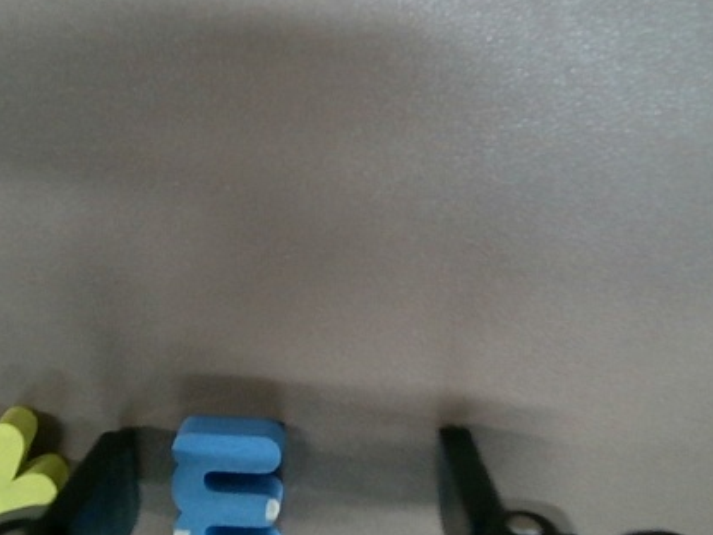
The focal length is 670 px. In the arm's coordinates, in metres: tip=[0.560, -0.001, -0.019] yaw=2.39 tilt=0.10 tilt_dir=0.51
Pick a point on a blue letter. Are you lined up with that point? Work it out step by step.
Blue letter: at (228, 492)
Spot straight below the gripper: (285, 455)
Error right in the picture ≈ -0.012 m
Error up in the picture ≈ 0.001 m
Picture right, in the arm's axes = (cos(yaw), sin(yaw)) = (cos(2.39), sin(2.39)) = (-0.731, 0.683)
Picture up, in the arm's axes = (-sin(yaw), cos(yaw)) = (-0.683, -0.731)
Move = error right × picture right + error up × picture up = -0.012 × (-0.731, 0.683) + 0.001 × (-0.683, -0.731) = (0.008, -0.009) m
Goal = tip + move = (0.560, -0.001) + (0.008, -0.009) = (0.568, -0.010) m
Distance to move = √(0.008² + (-0.009)²) = 0.012 m
Lined up (within 0.02 m)? 0.012 < 0.02, so yes
